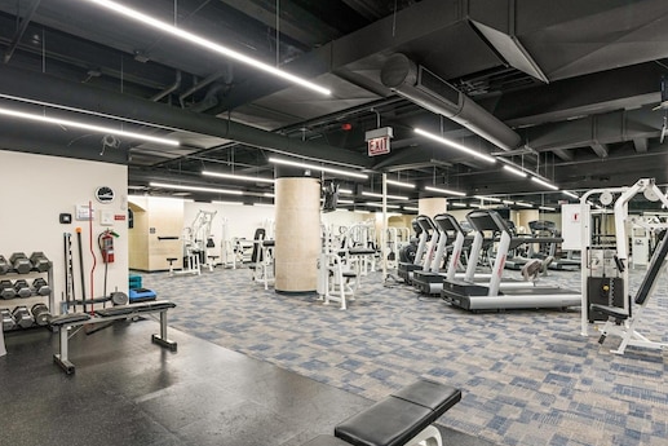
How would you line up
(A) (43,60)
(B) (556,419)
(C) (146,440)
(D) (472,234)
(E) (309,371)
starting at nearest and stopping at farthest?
(C) (146,440), (B) (556,419), (E) (309,371), (A) (43,60), (D) (472,234)

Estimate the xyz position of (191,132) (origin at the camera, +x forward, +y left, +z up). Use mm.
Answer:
(5514, 2105, 1334)

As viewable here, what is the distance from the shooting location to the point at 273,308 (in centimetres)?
704

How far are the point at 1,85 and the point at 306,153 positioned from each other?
4.52 meters

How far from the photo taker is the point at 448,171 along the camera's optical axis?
12965mm

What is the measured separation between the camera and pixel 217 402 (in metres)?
3.09

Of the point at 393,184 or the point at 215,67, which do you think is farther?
the point at 393,184

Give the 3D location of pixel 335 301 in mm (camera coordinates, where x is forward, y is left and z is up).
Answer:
(7603, -5, -1562)

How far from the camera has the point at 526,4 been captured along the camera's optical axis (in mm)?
3298

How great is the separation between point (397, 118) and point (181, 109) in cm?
409

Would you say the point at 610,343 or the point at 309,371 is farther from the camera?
the point at 610,343

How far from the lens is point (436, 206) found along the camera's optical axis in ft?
49.2

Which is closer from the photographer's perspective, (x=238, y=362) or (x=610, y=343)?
(x=238, y=362)

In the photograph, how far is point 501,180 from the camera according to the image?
12955 millimetres

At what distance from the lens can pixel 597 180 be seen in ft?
41.5

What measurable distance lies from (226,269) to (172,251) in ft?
6.72

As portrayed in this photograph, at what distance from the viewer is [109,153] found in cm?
614

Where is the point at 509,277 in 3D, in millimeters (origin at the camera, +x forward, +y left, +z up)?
(12268, -5407, -1683)

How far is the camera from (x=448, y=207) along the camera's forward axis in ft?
77.5

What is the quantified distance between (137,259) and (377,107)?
445 inches

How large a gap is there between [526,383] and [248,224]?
51.7ft

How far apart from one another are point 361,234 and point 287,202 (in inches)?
205

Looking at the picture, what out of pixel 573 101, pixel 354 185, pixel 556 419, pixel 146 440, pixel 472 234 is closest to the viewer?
pixel 146 440
